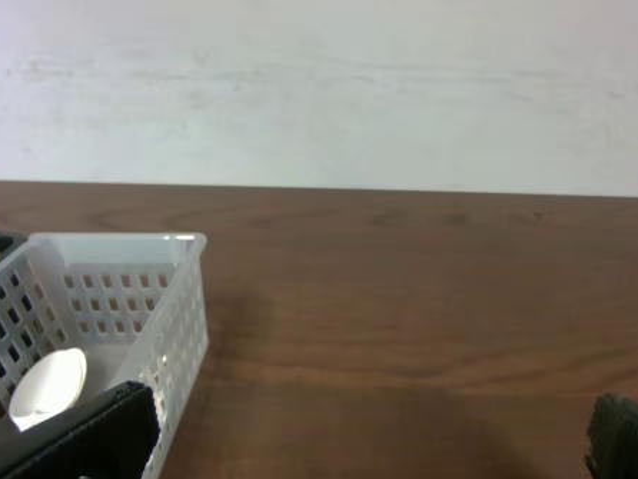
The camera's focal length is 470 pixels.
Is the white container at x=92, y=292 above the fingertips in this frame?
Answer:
Yes.
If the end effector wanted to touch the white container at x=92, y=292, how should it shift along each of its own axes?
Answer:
Left by 20.1 centimetres, then down by 9.1 centimetres, then forward by 21.7 centimetres.
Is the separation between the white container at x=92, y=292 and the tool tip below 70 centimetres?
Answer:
Yes.
